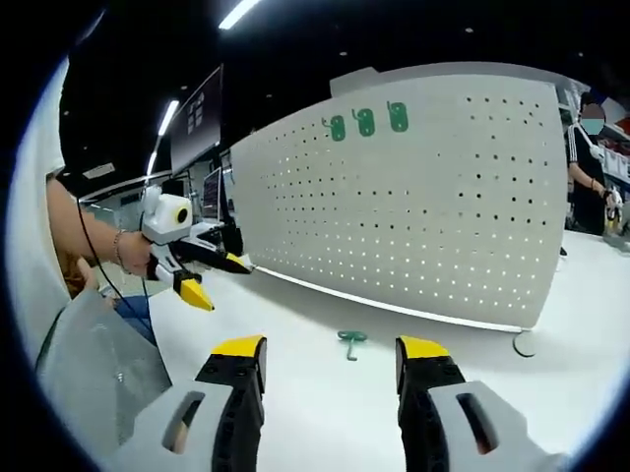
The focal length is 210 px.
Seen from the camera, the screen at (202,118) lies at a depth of 623 millimeters.
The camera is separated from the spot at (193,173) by 4553 millimeters.
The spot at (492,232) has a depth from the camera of 211 millimeters.
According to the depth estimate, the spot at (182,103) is 2025 millimeters from the camera.
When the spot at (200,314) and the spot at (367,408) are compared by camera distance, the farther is the spot at (200,314).
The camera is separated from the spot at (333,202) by 357 millimeters.
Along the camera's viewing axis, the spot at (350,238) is 359 millimeters out.
